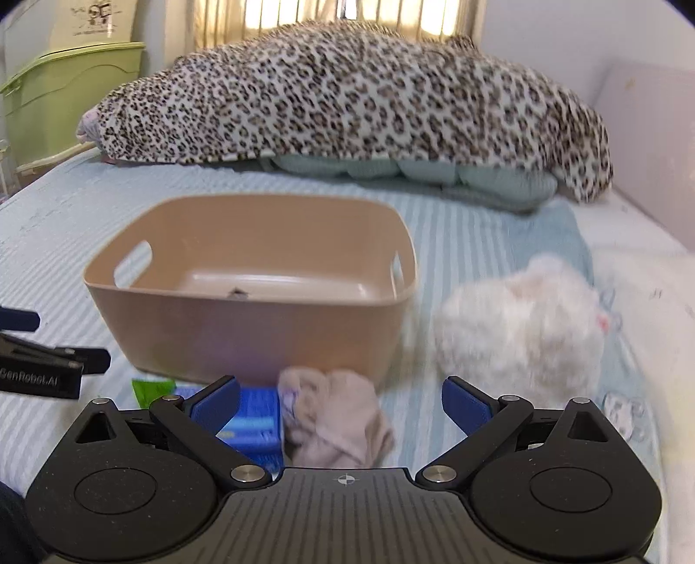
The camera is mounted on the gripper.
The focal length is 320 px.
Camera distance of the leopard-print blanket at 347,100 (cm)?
57.8
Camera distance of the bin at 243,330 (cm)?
22.2
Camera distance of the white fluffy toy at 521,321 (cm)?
24.8
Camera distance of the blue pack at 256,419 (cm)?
21.8
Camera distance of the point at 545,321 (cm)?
21.1
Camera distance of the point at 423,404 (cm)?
28.7
